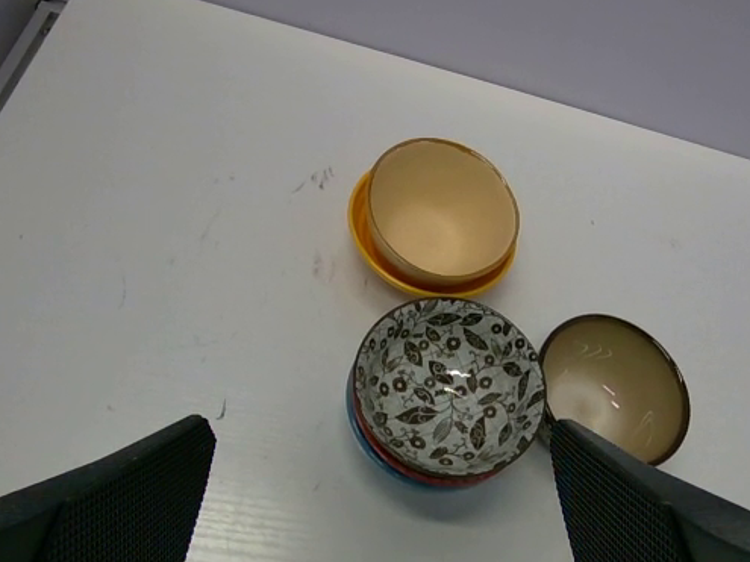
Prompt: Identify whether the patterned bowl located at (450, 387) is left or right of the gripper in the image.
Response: right

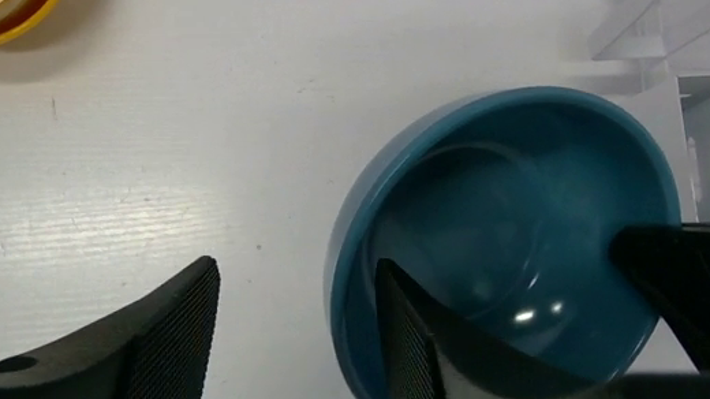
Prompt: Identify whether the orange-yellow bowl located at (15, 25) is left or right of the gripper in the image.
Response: left

